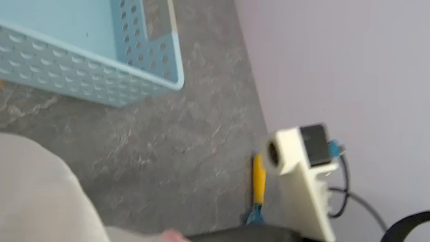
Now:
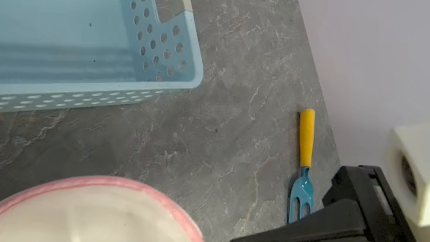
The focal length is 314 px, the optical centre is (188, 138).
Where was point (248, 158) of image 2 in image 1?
[210, 184]
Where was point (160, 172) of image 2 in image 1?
[134, 174]
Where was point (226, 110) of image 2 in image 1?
[192, 137]
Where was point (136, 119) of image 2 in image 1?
[117, 122]
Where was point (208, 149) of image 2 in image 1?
[176, 166]
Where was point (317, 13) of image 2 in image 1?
[266, 80]
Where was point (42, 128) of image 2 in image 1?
[36, 105]
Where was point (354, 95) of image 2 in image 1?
hidden
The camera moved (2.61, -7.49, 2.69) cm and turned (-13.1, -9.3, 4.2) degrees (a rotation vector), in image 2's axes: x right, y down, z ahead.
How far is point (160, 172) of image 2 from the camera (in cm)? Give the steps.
In image 1: (134, 174)
Lens distortion: small
Corrected for the turn = (134, 174) rotated by (13.1, 9.3, -4.2) degrees = (186, 104)
Shift in y = 104 − 172 = -68 px
Pixels from centre = 104 − 138 = -34 px
Depth = (focal length × move down − pixels from centre × move ahead) / shift = (314 × (-7.49) − (-34) × 2.69) / (-68) = (-2351.86 − (-91.46)) / (-68) = -2260.4 / (-68) = 33.2 cm
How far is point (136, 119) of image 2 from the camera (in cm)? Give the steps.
In image 1: (117, 122)
Lens distortion: small
Corrected for the turn = (117, 122) rotated by (13.1, 9.3, -4.2) degrees = (164, 53)
Shift in y = 53 − 119 = -66 px
Pixels from centre = 53 − 138 = -85 px
Depth = (focal length × move down − pixels from centre × move ahead) / shift = (314 × (-7.49) − (-85) × 2.69) / (-66) = (-2351.86 − (-228.65)) / (-66) = -2123.21 / (-66) = 32.2 cm
